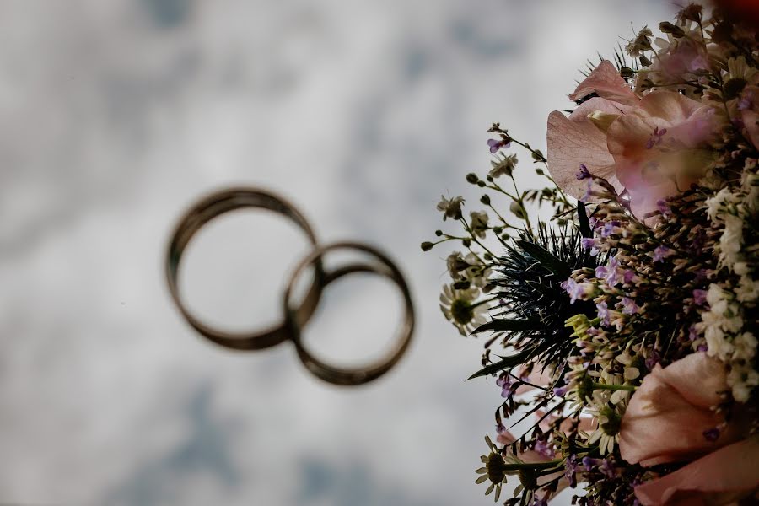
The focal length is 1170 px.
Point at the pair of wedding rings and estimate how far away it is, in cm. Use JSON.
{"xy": [287, 302], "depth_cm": 15.1}
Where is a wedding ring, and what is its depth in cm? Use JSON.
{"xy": [207, 216], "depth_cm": 16.3}
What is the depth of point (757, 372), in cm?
9.8
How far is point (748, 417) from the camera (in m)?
0.101
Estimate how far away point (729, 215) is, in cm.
10.0
